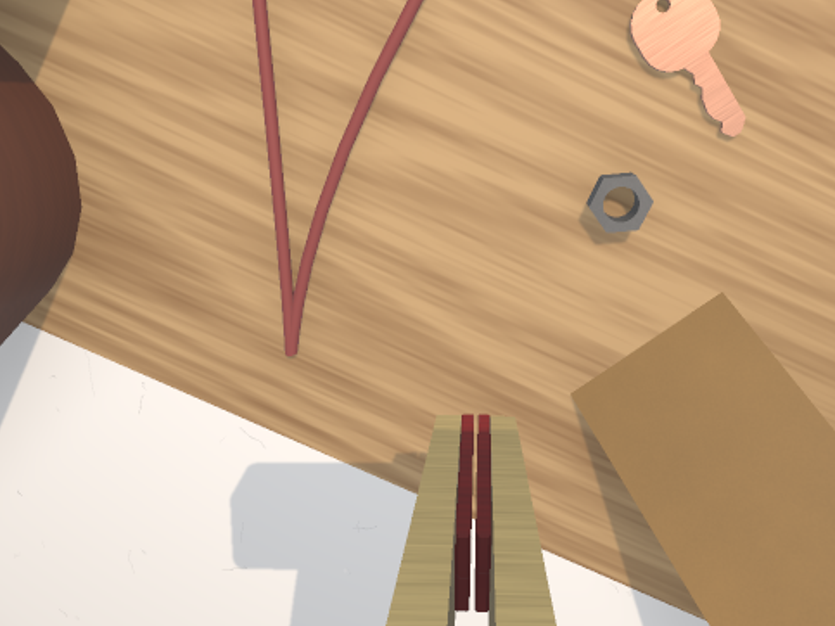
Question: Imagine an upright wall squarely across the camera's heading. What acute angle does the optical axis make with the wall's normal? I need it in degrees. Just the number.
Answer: 68

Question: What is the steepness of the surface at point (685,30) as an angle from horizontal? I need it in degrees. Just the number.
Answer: 0

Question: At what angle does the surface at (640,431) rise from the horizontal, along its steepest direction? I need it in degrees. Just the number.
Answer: 37

